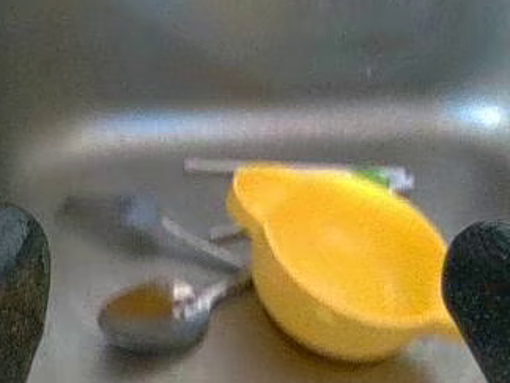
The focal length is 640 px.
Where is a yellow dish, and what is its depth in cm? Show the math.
Location: (350, 259)
Opposite edges: (252, 272), (442, 241)
Size in the image = sqrt((442 - 252)^2 + (272 - 241)^2) = 193 px
Actual size: about 10.5 cm
Depth = focal length * actual size / size in the image = 640 * 10.5 / 193 = 34.8 cm
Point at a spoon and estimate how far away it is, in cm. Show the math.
Location: (156, 317)
Opposite edges: (171, 280), (179, 349)
Size in the image = sqrt((179 - 171)^2 + (349 - 280)^2) = 69 px
Actual size: about 3.6 cm
Depth = focal length * actual size / size in the image = 640 * 3.6 / 69 = 33.4 cm
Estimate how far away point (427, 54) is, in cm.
42.2
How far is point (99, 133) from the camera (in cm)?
39.2
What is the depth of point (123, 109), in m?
0.396
